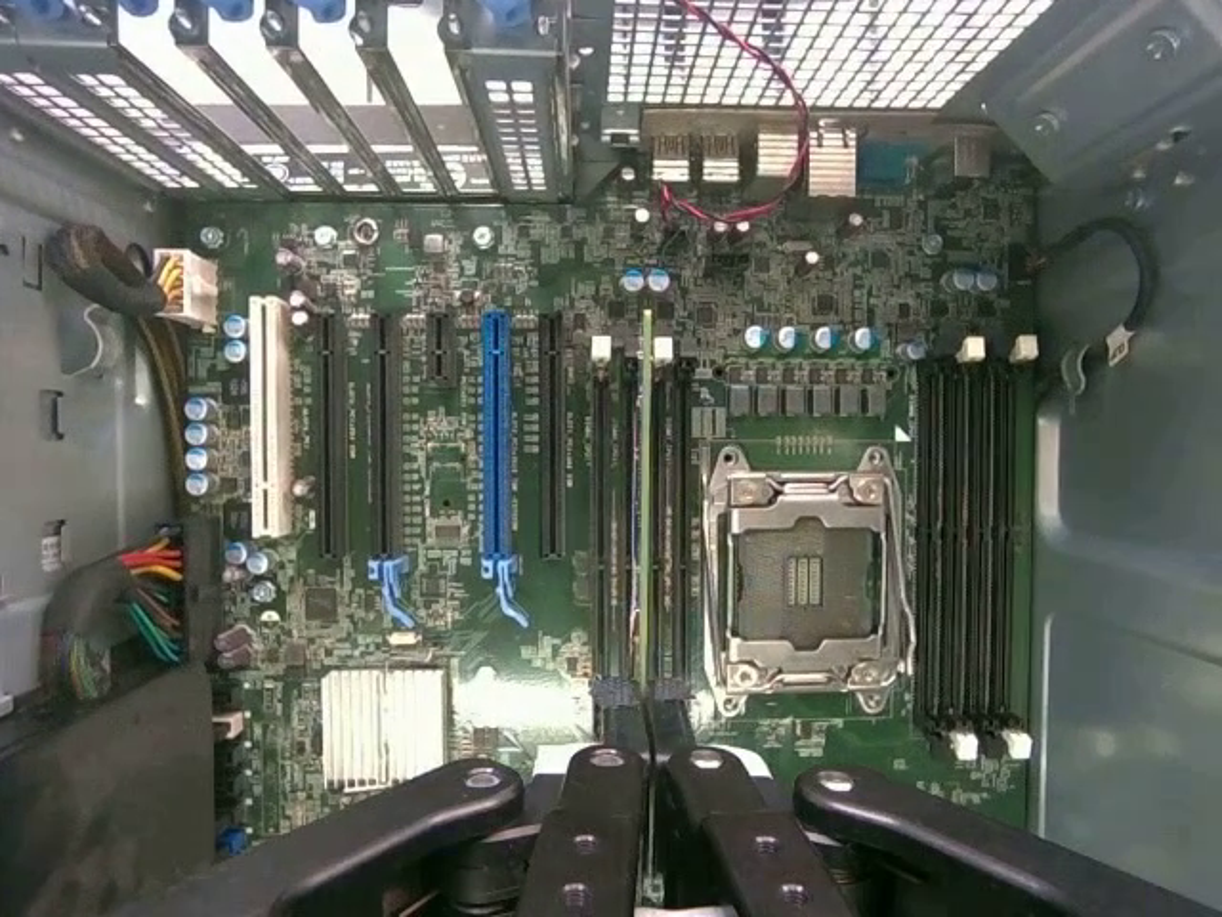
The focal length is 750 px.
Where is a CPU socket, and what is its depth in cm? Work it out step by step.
Pixel: (808, 612)
Edges: (808, 472), (808, 690)
Apparent size = 690 - 472 = 218 px
Physical size ≈ 8.3 cm
Depth = focal length * physical size / apparent size = 750 * 8.3 / 218 = 28.6 cm
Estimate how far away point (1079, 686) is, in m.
0.268
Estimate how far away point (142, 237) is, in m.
0.262
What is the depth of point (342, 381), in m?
0.278
